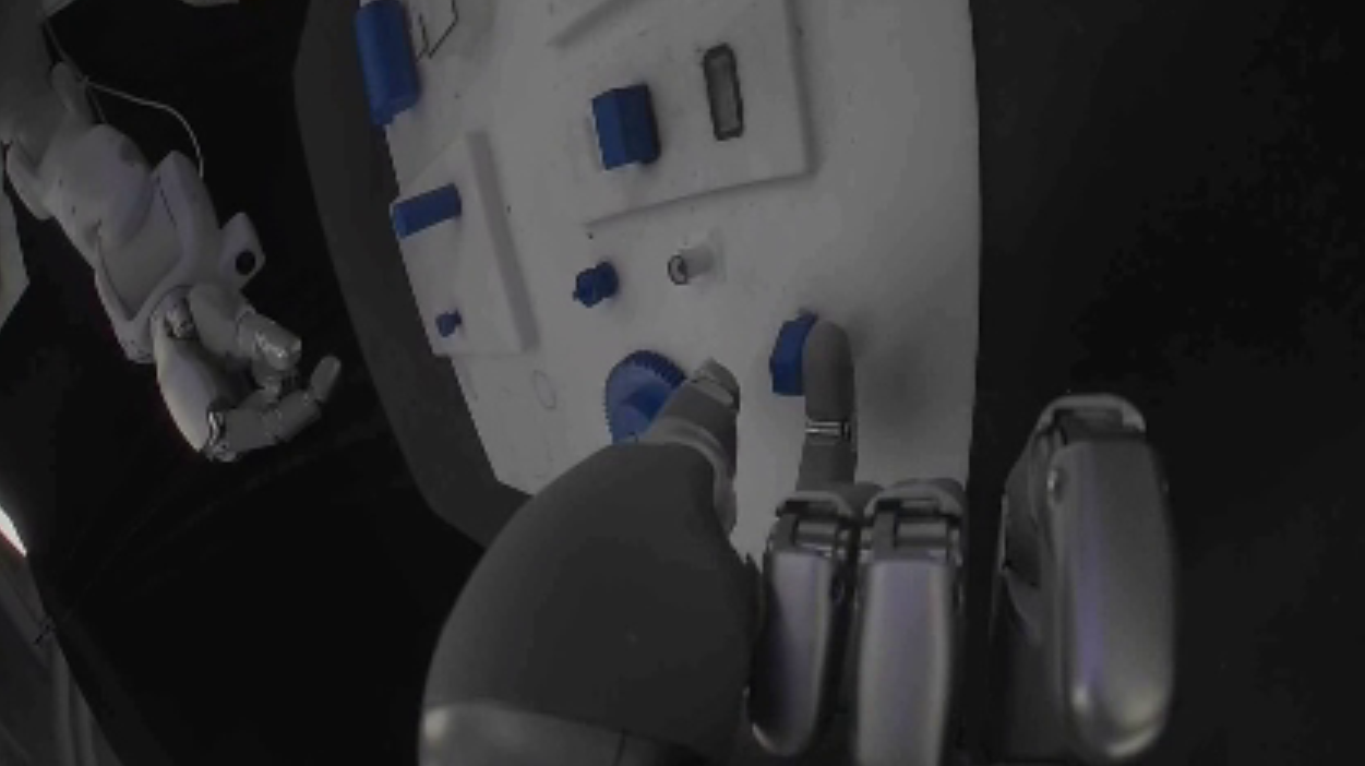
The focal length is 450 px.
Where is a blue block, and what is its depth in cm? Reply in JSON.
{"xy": [623, 119], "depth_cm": 13.6}
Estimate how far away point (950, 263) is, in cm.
12.5
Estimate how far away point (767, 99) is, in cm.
12.4
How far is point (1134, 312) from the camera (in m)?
0.102
